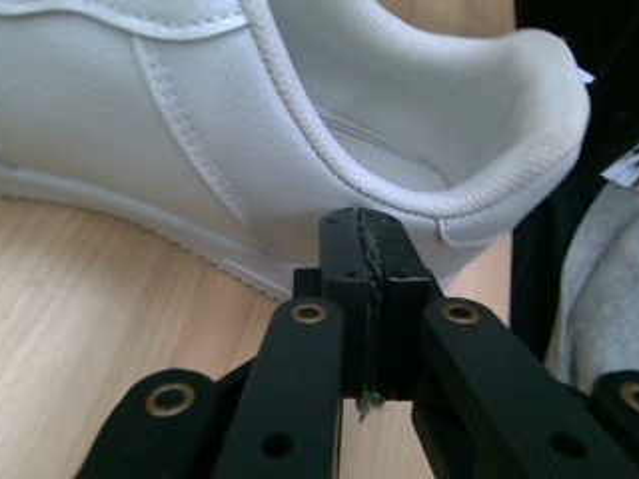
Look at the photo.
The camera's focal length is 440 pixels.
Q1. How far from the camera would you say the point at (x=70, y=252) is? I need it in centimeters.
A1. 15.0 cm

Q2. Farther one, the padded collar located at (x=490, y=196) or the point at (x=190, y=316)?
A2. the point at (x=190, y=316)

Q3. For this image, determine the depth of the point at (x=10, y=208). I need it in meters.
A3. 0.149 m

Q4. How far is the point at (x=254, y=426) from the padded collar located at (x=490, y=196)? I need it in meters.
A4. 0.084 m

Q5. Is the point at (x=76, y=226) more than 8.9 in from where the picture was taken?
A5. no

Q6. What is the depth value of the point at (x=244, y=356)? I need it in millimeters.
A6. 157 mm

